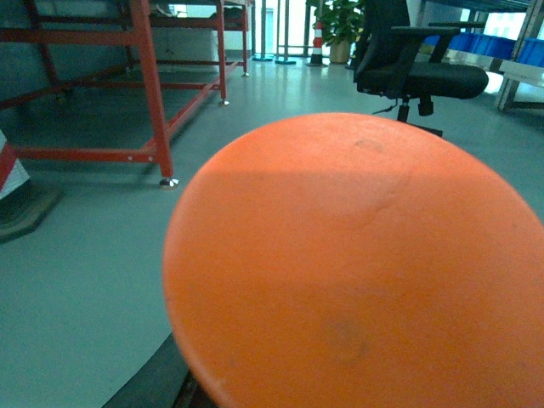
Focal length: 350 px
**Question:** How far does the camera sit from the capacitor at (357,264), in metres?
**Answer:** about 0.063 meters

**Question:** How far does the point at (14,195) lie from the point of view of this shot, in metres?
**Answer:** about 1.150 meters

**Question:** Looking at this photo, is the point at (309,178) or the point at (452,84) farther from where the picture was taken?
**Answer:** the point at (452,84)

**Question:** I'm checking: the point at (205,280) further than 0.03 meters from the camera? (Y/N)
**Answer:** Y

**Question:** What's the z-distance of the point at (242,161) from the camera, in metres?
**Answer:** about 0.079 meters

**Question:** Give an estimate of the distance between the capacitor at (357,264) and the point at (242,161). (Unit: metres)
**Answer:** about 0.035 meters

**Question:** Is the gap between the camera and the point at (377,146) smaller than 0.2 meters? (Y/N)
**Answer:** Y

